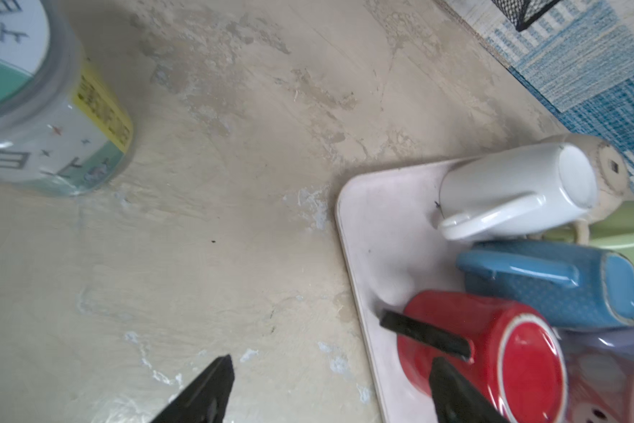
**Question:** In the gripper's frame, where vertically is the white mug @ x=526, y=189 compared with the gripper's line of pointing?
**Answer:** Moving 1.3 cm up aligns it.

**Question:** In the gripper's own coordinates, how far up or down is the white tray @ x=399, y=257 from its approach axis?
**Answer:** It's 5.5 cm down in the gripper's frame.

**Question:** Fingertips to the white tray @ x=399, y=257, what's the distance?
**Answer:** 15.0 cm.

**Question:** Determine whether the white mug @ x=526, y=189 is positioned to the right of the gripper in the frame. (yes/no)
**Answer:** yes

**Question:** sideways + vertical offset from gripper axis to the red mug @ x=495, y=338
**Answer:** You'd move 10.2 cm right and 4.9 cm down.

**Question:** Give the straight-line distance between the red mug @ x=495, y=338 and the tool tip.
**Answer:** 12.0 cm.

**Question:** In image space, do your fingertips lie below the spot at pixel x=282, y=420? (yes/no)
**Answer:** No.

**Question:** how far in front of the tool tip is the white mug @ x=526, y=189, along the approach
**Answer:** Close to 11.9 cm.

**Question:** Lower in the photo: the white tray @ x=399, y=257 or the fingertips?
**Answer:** The fingertips are lower in the photo.

